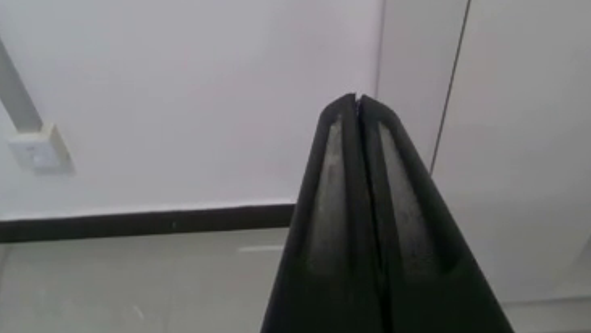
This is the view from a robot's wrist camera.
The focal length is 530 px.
Operator: Report the depth value at point (451, 154). In cm, please. No need to be exact. Tell me briefly.
Robot: Its depth is about 61 centimetres.
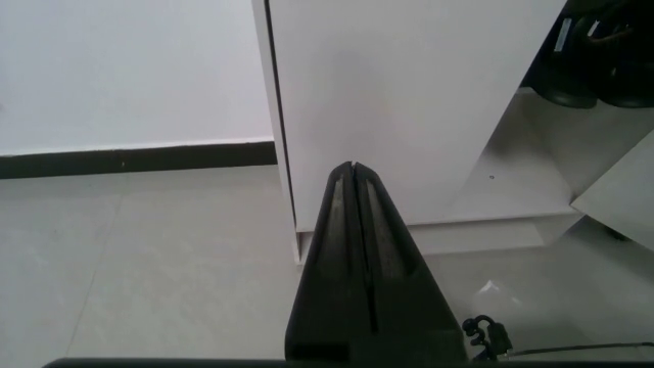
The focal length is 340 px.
Operator: Report the depth value at point (476, 309). In cm, please. No need to be exact. Tell me briefly.
Robot: Its depth is about 64 centimetres.
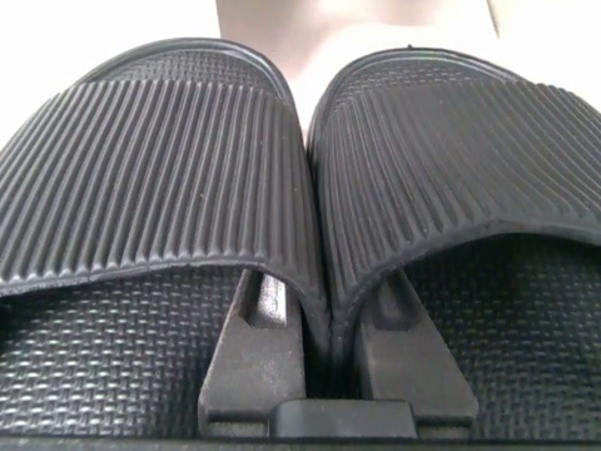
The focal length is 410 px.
Operator: Report the depth value at point (261, 73). In cm, please. No need to be exact. Tell me briefly.
Robot: Its depth is about 15 centimetres.
